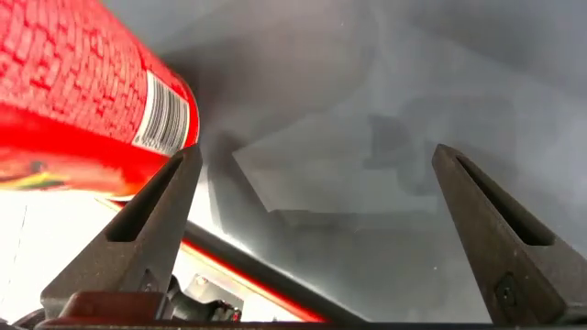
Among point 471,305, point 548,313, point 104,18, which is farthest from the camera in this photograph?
point 471,305

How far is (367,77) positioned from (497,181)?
8.0 centimetres

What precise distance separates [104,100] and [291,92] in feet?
0.278

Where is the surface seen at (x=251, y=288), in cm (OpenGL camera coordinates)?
(-1.9, -5.6, -13.9)

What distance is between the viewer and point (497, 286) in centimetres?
8.4

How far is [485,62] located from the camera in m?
0.155

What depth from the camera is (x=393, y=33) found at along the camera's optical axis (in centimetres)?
15.8

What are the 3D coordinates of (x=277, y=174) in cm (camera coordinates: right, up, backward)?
(-0.8, -0.4, -14.7)

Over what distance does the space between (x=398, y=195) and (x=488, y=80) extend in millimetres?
76

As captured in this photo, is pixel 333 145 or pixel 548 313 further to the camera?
pixel 333 145

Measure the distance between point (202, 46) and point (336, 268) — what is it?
131 mm

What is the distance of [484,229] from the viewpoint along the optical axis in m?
0.089

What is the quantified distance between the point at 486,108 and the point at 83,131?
17.1 centimetres

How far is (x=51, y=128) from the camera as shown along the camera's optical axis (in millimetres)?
82

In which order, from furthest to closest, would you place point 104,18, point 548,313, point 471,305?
point 471,305
point 104,18
point 548,313

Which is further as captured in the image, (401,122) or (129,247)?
(401,122)

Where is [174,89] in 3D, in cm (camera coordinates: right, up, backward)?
(-5.3, 3.5, -13.5)

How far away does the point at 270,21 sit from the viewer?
16.1cm

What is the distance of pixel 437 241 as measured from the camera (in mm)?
141

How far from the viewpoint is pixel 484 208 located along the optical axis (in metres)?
0.089

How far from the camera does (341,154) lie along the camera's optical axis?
148 mm

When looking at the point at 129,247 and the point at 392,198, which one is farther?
the point at 392,198

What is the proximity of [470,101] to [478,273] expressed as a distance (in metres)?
0.093
